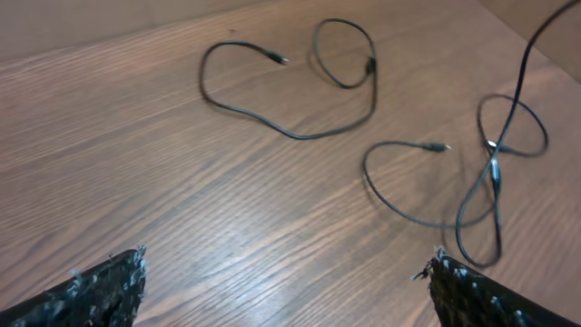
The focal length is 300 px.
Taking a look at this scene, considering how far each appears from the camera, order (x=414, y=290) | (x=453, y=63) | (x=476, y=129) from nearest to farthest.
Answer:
1. (x=414, y=290)
2. (x=476, y=129)
3. (x=453, y=63)

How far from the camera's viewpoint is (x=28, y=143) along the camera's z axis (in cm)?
34.0

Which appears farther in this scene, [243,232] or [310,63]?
[310,63]

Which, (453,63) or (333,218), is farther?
(453,63)

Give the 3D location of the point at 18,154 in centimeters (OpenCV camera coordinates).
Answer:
(-31.0, -1.0, 33.2)

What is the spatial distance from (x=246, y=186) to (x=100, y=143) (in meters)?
0.186

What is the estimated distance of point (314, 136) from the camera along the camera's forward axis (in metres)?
0.425

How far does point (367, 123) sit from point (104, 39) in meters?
0.416

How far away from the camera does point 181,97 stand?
1.357 ft

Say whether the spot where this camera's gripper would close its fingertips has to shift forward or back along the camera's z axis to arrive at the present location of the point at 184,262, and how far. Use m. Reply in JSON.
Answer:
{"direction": "forward", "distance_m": 0.219}

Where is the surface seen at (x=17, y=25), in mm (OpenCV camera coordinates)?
(-343, -173, 367)

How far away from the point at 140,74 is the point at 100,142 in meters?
0.118

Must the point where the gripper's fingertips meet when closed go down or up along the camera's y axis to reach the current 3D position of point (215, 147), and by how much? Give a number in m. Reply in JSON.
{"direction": "up", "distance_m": 0.055}

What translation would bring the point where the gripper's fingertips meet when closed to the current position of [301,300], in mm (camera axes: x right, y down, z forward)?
(12, 114, 224)

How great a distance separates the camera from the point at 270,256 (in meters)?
0.335

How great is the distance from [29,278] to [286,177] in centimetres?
28.2

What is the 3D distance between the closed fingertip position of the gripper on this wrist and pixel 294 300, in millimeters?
250

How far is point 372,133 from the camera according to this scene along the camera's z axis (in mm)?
453

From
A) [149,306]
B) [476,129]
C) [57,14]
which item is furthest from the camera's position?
[476,129]

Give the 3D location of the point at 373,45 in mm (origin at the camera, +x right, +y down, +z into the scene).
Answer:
(156, -224, 558)

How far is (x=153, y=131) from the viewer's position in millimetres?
380

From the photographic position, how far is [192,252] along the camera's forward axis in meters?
0.321

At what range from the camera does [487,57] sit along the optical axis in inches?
24.36

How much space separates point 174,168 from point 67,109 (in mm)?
160

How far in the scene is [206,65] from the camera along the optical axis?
45.1cm

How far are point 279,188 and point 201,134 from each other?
0.125 metres

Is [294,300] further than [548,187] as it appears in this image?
No
